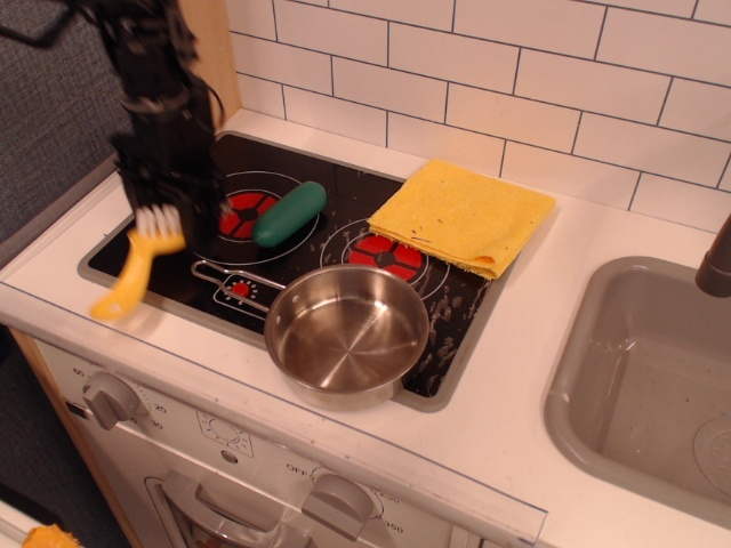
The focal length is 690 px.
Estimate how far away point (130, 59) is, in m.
0.41
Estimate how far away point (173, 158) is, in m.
0.45
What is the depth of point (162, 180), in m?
0.47
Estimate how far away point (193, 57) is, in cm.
43.8
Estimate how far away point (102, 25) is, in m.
0.40
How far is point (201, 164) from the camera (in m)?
0.45
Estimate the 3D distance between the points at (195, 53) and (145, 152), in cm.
7.1
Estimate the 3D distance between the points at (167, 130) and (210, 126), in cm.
3.9
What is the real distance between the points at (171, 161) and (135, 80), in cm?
5.6
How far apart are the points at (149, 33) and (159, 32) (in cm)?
0.6
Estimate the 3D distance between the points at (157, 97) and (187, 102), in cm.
2.4
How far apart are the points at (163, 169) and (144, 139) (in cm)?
2.2
